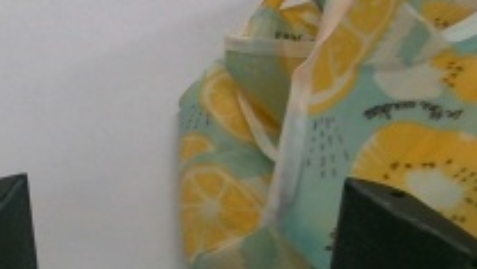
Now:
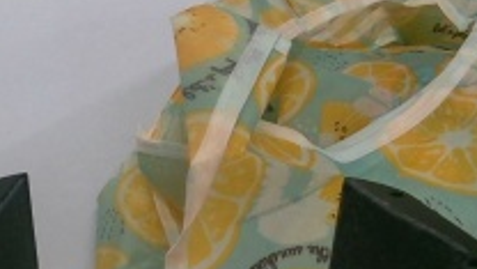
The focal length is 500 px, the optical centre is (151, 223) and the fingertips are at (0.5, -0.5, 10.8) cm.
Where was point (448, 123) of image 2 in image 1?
out of view
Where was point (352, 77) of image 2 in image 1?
out of view
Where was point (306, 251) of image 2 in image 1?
[419, 107]
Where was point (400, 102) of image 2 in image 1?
out of view
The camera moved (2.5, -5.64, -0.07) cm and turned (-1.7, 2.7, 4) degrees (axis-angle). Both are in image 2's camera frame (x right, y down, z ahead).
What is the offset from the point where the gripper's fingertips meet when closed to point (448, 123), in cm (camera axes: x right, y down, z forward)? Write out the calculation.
Same point in image 1: out of view, so can't triangulate
Depth by eye ≈ 18.4 cm
Right of the camera = (x − centre x) × depth ÷ focal length = (448 − 151) × 18.4 ÷ 500 = 10.9 cm
Down from the camera = (y − centre y) × depth ÷ focal length = (123 − 223) × 18.4 ÷ 500 = -3.7 cm
From the fingertips = (right, down, depth) − fingertips = (10.9, -3.7, 18.4) − (0.5, -0.5, 10.8) = (10.4, -3.2, 7.6) cm
Between the fingers? no
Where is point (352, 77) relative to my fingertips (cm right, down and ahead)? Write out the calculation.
Same point in image 1: out of view, so can't triangulate
Depth by eye ≈ 21.5 cm
Right of the camera = (x − centre x) × depth ÷ focal length = (352 − 151) × 21.5 ÷ 500 = 8.6 cm
Down from the camera = (y − centre y) × depth ÷ focal length = (77 − 223) × 21.5 ÷ 500 = -6.3 cm
From the fingertips = (right, down, depth) − fingertips = (8.6, -6.3, 21.5) − (0.5, -0.5, 10.8) = (8.1, -5.8, 10.7) cm
Between the fingers? no
